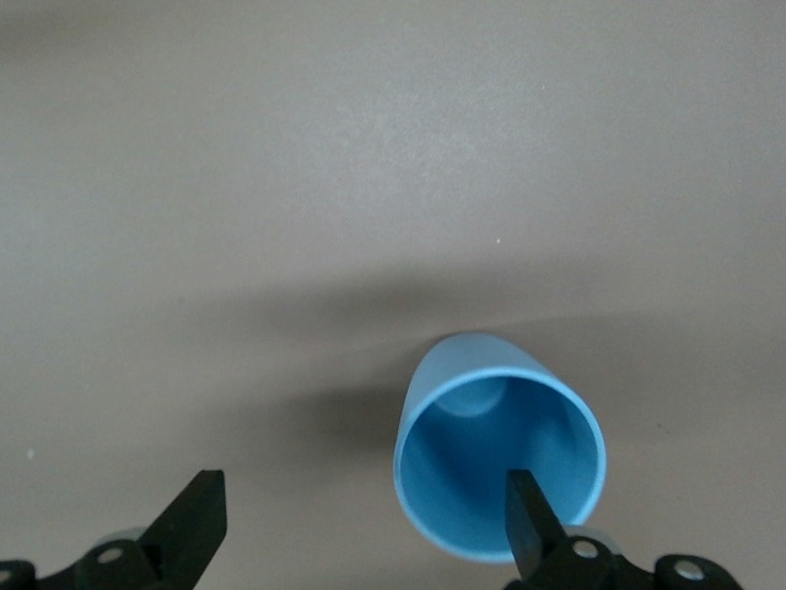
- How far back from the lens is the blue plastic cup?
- 28.2 centimetres
